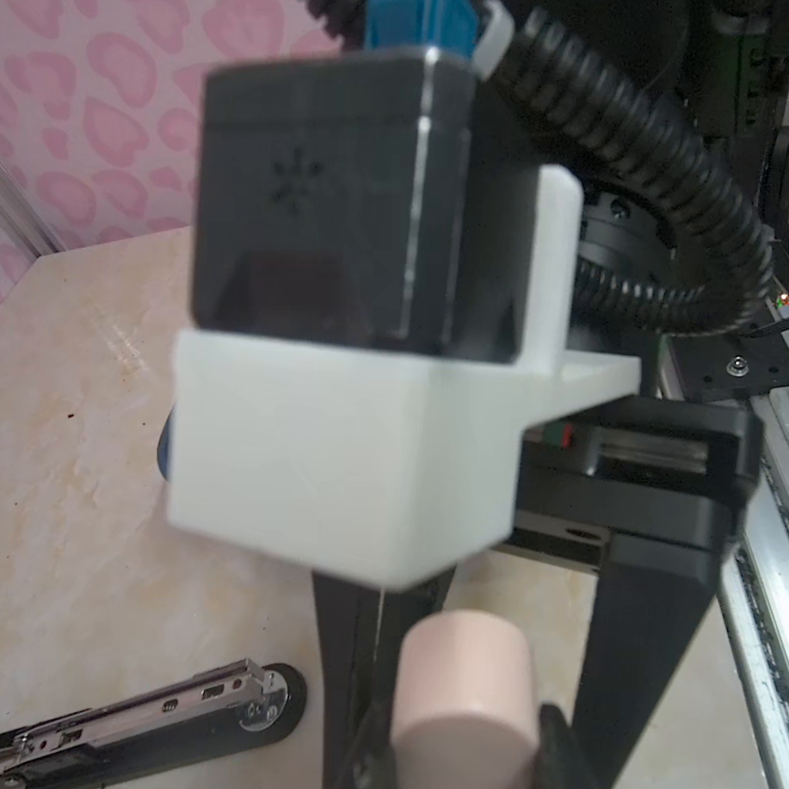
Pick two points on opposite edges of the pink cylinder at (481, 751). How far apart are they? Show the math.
True size ≈ 2.0 cm
Edge pixels: (394, 748), (535, 753)
Apparent size = √((535 − 394)² + (753 − 748)²) = 141 px
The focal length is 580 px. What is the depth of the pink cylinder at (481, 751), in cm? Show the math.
Distance from the camera = focal length × true size / apparent size = 580 × 2.0 / 141 = 8.2 cm
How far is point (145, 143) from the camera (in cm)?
69.8
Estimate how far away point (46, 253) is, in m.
0.769
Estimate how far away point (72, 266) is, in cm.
70.8
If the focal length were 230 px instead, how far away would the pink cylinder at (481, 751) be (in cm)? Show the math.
Distance from the camera = focal length × true size / apparent size = 230 × 2.0 / 141 = 3.3 cm
